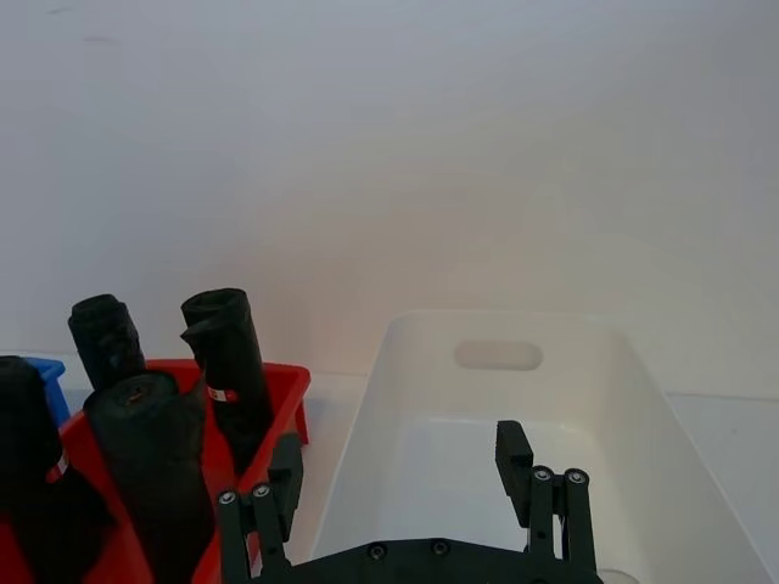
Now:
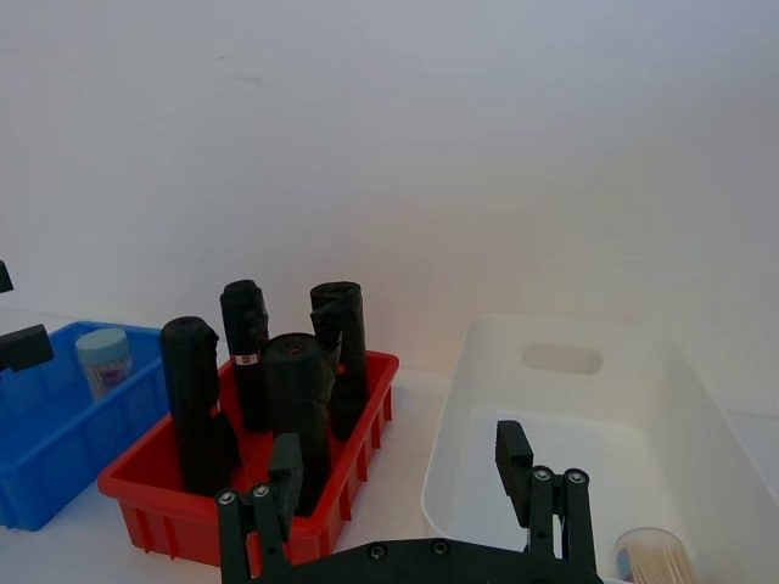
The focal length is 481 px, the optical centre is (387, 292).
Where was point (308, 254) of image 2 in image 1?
[200, 252]
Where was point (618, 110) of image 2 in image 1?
[542, 60]
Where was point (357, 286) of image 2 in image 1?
[241, 293]
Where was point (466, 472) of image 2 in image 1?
[393, 502]
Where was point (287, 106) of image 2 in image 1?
[149, 73]
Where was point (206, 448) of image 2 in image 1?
[51, 521]
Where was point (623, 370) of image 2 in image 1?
[565, 363]
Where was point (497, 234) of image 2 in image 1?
[415, 215]
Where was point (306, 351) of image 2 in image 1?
[151, 396]
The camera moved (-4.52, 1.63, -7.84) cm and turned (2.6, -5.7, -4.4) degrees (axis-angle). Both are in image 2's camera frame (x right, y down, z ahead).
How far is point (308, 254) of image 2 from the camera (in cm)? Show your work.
Same point in image 1: (200, 252)
Lens distortion: small
Without the rotation = (200, 252) rotated by (-2.6, 5.7, 4.4) degrees = (256, 263)
Parallax in x = 256 - 308 = -52 px
Pixels from centre = 256 - 387 = -131 px
Depth = (focal length * move right - pixels from centre * move ahead) / parallax = (481 * (-4.52) - (-131) * (-7.84)) / (-52) = (-2174.12 - 1027.04) / (-52) = -3201.16 / (-52) = 61.6 cm
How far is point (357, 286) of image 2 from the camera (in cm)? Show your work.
Same point in image 1: (241, 293)
Lens distortion: small
Without the rotation = (241, 293) rotated by (-2.6, 5.7, 4.4) degrees = (291, 305)
Parallax in x = 291 - 357 = -66 px
Pixels from centre = 291 - 387 = -96 px
Depth = (focal length * move right - pixels from centre * move ahead) / parallax = (481 * (-4.52) - (-96) * (-7.84)) / (-66) = (-2174.12 - 752.64) / (-66) = -2926.76 / (-66) = 44.3 cm
